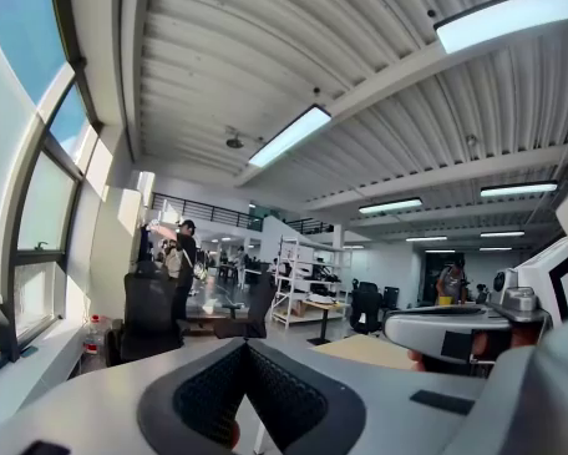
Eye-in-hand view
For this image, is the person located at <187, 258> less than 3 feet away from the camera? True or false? false
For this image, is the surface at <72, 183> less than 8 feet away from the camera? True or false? true
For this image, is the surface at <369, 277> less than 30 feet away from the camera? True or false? true
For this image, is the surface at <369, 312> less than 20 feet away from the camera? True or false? true
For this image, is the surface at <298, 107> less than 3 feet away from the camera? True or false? false
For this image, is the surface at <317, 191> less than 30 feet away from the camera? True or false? true
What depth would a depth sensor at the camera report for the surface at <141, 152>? The scene depth at the surface at <141, 152> is 8.1 feet.
